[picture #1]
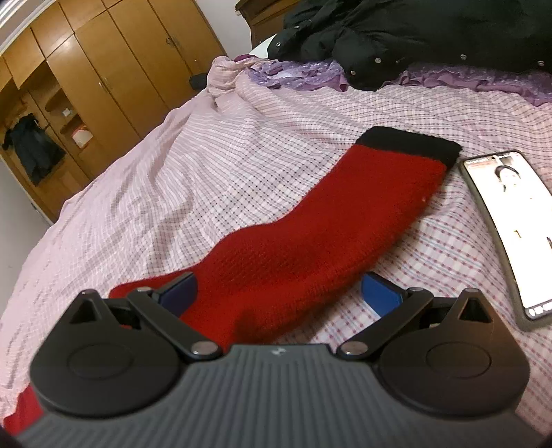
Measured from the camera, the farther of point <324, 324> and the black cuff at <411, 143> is the black cuff at <411, 143>.
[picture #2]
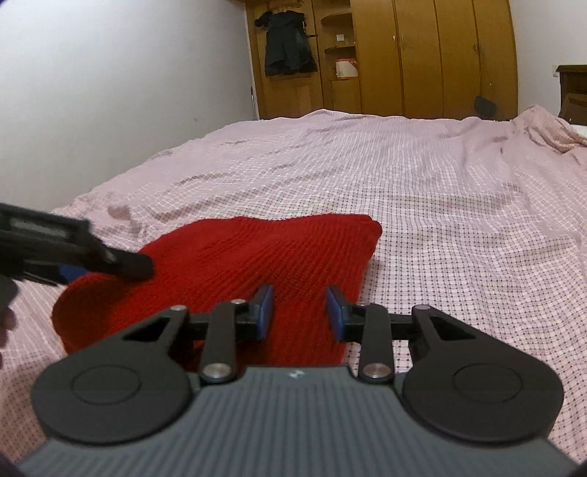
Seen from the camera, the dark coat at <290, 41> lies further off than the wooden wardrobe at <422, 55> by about 28 in.
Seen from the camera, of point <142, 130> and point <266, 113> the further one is point <266, 113>.
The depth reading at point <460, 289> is 9 in.
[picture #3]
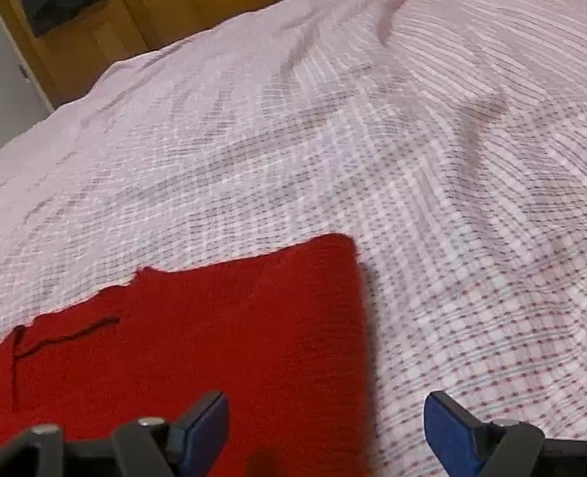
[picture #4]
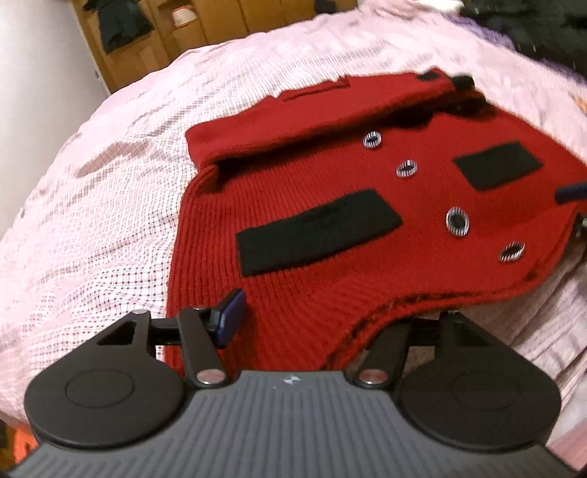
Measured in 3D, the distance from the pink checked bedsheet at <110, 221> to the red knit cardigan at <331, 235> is 12 in.
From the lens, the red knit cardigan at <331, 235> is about 8 in away.
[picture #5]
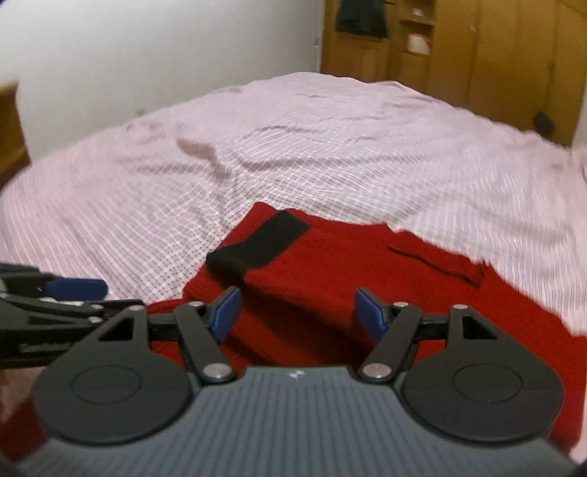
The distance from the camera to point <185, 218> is 13 in.
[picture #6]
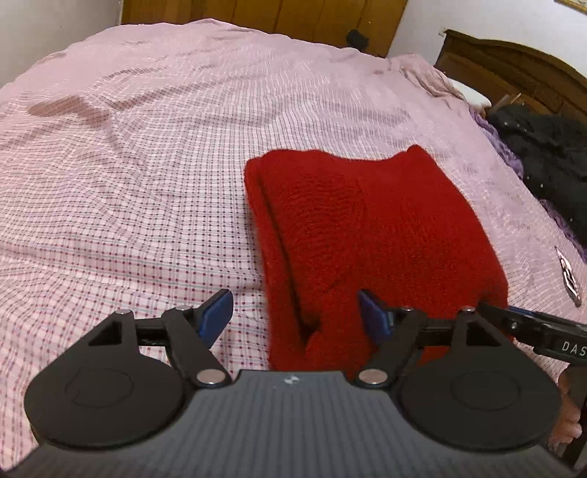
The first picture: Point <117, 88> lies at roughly 78 in from the camera.
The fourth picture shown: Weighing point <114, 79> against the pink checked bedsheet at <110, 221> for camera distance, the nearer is the pink checked bedsheet at <110, 221>.
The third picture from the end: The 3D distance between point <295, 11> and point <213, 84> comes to 95 in.
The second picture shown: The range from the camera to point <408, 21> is 73 in.
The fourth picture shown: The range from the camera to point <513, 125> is 10 in.
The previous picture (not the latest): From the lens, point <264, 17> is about 82 in away.
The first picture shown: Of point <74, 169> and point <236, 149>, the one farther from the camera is point <74, 169>.
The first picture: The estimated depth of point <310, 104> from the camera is 15 in.
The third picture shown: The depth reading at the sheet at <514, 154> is 11 in.
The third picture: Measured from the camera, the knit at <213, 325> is 10 in away.
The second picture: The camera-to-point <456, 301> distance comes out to 8 in.
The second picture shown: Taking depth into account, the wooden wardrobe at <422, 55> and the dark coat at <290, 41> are 61 in apart.
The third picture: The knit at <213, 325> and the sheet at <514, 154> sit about 8 in from each other.
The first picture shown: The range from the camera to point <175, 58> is 85 in.
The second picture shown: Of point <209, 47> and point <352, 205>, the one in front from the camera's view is point <352, 205>.
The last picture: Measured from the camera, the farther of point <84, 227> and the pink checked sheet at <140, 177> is the pink checked sheet at <140, 177>.
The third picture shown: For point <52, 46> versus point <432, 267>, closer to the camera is point <432, 267>.
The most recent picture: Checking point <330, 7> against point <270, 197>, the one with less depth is point <270, 197>.
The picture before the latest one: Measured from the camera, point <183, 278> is 10 in away.
